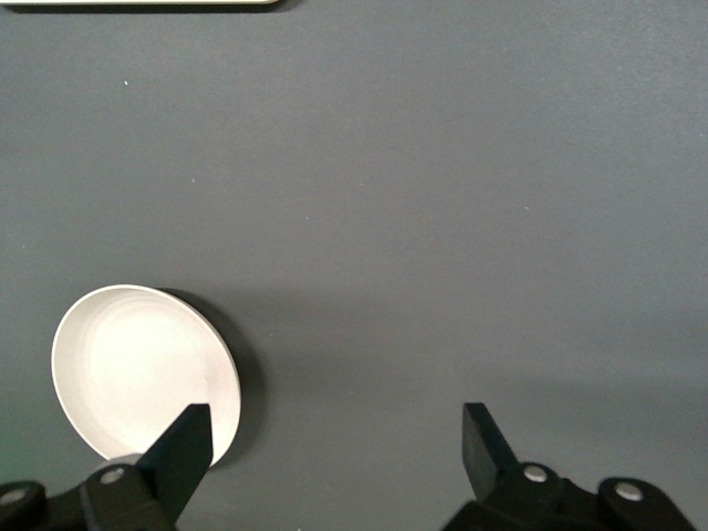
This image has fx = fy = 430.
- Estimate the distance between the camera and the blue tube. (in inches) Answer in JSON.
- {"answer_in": null}
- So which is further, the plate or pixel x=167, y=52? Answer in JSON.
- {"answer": "plate"}
